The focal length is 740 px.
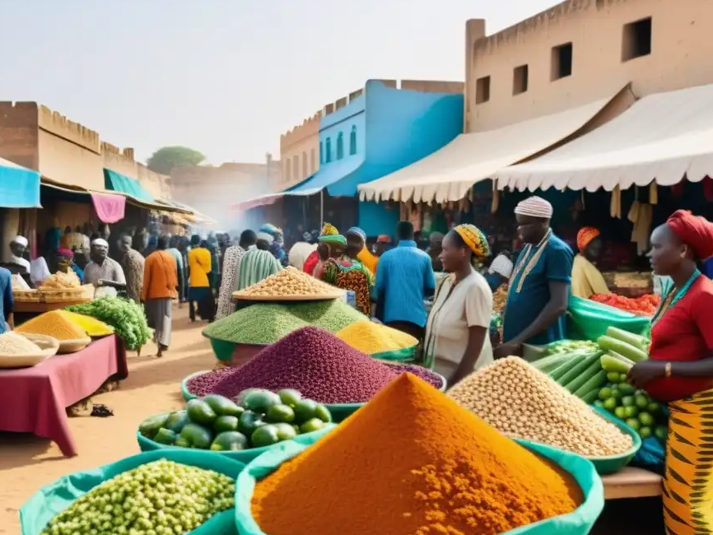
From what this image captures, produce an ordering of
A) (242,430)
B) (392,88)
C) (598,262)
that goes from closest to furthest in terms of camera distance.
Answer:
1. (242,430)
2. (598,262)
3. (392,88)

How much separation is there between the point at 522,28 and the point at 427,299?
8969mm

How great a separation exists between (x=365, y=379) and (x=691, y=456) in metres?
1.32

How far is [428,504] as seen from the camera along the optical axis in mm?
1857

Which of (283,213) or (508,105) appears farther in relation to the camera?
(283,213)

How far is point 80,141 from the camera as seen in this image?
16359mm

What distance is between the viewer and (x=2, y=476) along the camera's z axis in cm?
479

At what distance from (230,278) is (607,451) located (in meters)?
6.05

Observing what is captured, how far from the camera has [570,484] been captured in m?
2.18

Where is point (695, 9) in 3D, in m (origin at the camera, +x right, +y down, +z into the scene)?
(4.66, -3.55, 10.44)

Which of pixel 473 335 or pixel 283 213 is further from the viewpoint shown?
pixel 283 213

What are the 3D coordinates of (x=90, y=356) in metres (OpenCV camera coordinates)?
(-2.26, 0.76, 6.24)

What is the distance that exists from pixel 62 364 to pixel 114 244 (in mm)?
15026

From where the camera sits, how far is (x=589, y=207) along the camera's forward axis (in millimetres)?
11649

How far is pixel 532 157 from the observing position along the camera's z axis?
11190 mm

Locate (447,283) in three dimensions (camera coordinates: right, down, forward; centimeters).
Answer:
(48, 9, 394)

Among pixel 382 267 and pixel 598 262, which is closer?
pixel 382 267

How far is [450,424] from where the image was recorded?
6.85 ft

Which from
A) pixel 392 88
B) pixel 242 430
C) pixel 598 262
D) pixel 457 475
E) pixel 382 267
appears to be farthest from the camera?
pixel 392 88

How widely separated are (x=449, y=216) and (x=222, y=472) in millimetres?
11426

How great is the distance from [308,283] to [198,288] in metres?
7.37

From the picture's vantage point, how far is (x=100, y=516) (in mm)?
2049

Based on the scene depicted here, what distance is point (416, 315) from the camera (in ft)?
19.8
